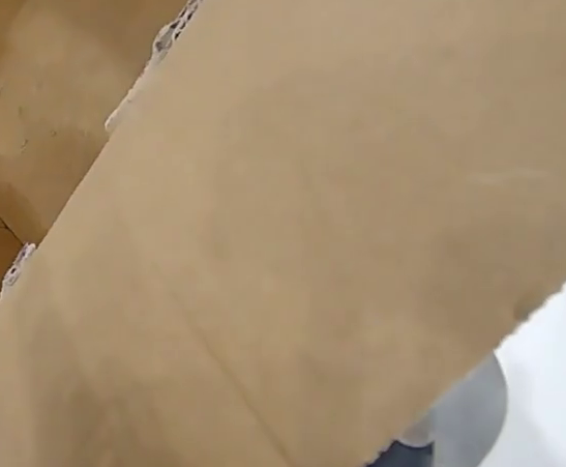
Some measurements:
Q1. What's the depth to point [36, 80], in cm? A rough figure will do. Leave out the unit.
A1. 35

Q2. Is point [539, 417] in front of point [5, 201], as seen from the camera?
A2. Yep.

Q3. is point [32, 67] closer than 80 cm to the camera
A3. Yep.

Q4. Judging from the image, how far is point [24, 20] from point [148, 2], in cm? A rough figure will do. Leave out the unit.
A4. 12

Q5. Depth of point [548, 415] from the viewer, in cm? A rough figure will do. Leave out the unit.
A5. 26

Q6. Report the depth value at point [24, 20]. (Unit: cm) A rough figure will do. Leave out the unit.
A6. 35

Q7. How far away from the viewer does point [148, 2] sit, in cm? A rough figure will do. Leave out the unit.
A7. 33

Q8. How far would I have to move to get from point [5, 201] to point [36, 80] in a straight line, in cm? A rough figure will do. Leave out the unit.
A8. 10

